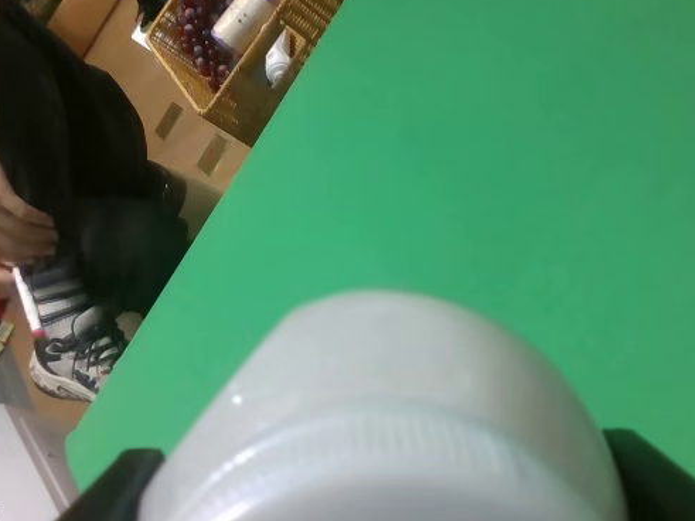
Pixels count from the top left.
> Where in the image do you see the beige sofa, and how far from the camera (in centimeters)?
This photo doesn't show any beige sofa.
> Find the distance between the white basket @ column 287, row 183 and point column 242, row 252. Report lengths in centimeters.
This image doesn't seem to have a white basket in it.
